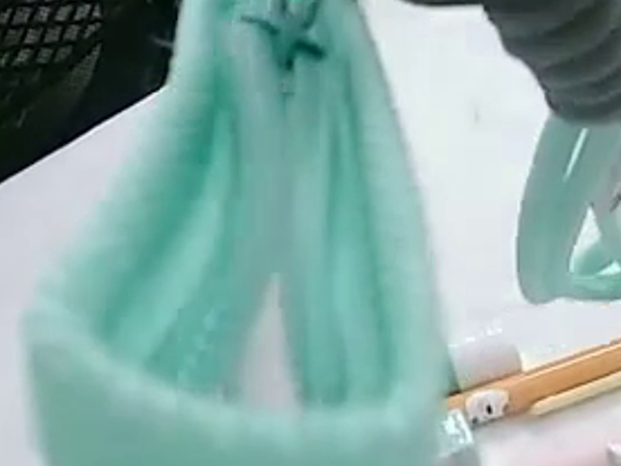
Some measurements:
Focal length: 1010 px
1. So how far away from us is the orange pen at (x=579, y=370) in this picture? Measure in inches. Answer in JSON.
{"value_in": 12.5}
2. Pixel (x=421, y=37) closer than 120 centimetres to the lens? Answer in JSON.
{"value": true}
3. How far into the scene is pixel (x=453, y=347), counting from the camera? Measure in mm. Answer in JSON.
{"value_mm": 324}
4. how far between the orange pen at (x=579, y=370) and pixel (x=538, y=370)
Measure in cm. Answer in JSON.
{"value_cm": 1.2}
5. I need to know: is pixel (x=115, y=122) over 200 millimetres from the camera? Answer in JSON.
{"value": true}
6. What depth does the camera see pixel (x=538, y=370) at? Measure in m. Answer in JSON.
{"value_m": 0.320}
